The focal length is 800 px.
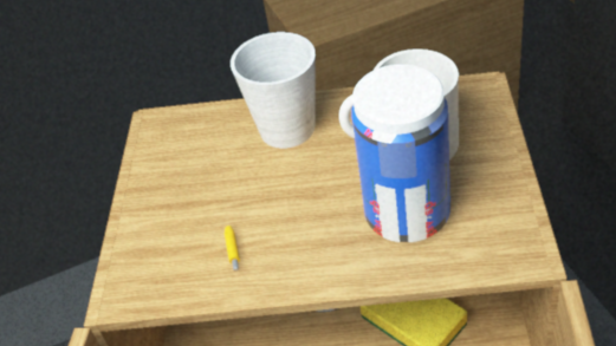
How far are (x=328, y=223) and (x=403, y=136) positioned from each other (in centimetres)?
16.0

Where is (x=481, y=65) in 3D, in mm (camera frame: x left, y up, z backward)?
(-581, 359, -2631)

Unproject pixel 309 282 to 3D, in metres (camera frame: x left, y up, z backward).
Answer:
(-0.001, -0.098, -0.723)

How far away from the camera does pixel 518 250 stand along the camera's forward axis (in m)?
0.714

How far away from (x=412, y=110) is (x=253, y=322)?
390mm

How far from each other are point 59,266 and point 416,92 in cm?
230.0

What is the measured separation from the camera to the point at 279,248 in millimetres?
755

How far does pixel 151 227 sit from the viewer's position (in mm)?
797

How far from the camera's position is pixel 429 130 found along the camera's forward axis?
2.114 feet

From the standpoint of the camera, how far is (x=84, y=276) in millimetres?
1510

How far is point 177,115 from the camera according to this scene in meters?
0.913

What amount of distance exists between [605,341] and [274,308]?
76.1 centimetres

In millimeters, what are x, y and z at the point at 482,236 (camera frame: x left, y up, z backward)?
(-161, -59, -731)

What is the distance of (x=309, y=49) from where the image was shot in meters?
0.811

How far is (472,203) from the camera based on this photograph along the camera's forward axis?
760mm

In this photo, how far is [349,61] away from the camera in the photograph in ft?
7.864
